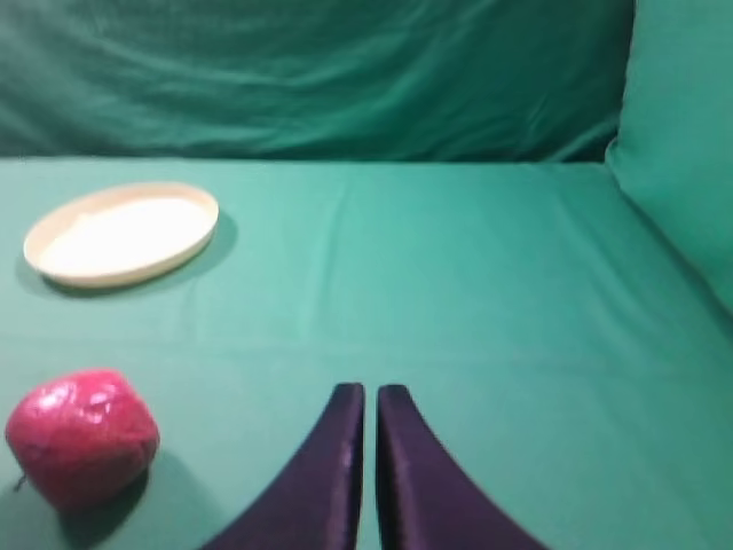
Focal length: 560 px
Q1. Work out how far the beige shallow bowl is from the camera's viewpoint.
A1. Approximately 0.60 meters.

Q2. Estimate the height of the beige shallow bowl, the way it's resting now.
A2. It's 0.02 meters tall.

